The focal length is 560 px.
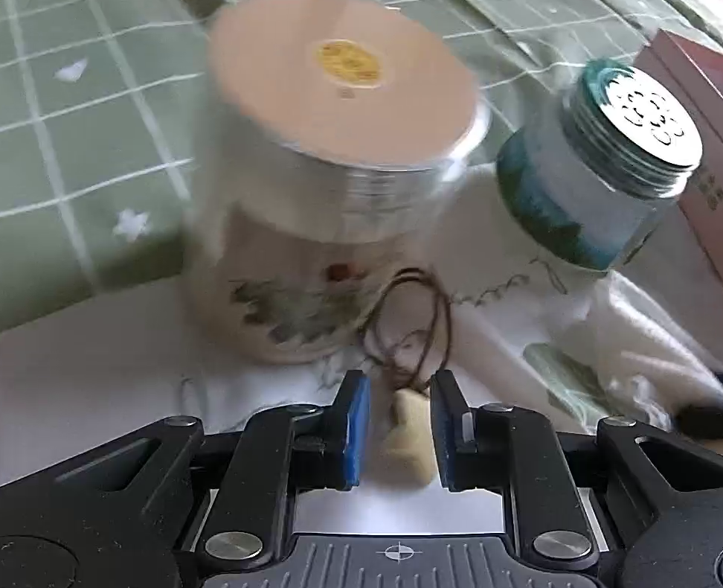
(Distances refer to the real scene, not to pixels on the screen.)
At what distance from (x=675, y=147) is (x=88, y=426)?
24.5 centimetres

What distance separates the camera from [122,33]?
0.26 meters

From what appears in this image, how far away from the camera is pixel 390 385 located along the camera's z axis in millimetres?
198

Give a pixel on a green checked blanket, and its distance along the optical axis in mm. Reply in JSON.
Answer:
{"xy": [24, 94], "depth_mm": 216}

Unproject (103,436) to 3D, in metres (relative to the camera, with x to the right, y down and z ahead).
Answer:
(-0.081, 0.045, 0.158)

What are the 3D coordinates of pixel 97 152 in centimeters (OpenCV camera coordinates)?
(-11.3, -5.8, 21.2)

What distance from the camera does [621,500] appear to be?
7.4 centimetres

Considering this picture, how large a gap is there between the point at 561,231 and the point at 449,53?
112mm

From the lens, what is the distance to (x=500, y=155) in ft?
0.86

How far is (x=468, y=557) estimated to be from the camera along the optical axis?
0.06 metres

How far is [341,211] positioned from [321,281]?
0.094 feet

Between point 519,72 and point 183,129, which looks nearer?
point 183,129

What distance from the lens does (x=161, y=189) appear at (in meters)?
0.21

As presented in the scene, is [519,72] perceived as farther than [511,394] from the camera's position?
Yes

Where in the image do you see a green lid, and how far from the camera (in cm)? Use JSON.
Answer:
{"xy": [636, 116], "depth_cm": 20.4}

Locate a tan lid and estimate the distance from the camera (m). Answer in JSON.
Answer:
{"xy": [344, 79], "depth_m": 0.128}

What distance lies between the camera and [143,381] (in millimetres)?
172

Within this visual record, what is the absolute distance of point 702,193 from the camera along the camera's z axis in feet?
0.92

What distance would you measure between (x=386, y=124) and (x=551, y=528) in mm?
93

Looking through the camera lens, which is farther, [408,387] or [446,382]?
[408,387]

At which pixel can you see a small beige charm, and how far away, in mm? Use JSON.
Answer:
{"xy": [405, 447], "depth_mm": 183}
